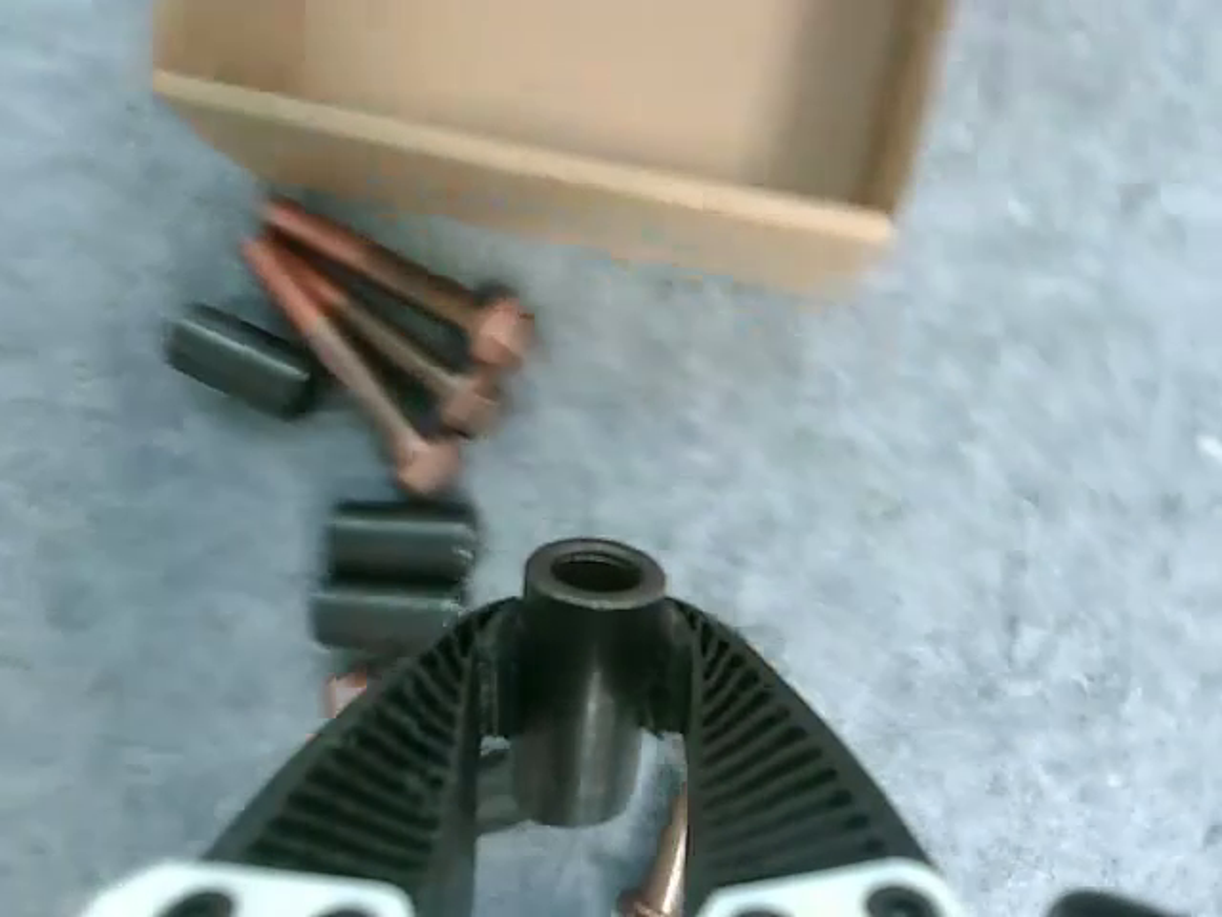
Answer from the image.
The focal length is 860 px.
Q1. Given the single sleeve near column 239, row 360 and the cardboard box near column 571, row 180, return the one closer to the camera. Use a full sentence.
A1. Of the cardboard box near column 571, row 180 and the single sleeve near column 239, row 360, the one nearer the lens is the cardboard box.

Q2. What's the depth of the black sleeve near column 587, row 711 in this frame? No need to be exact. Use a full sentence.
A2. In camera coordinates, the black sleeve near column 587, row 711 has a depth of 12 cm.

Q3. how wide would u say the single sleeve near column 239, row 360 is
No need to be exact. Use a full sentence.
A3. The physical width of the single sleeve near column 239, row 360 comes out to 2 cm.

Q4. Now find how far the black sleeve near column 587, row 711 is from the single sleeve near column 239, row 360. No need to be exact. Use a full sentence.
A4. Going straight from the single sleeve near column 239, row 360 to the black sleeve near column 587, row 711 covers 14 cm.

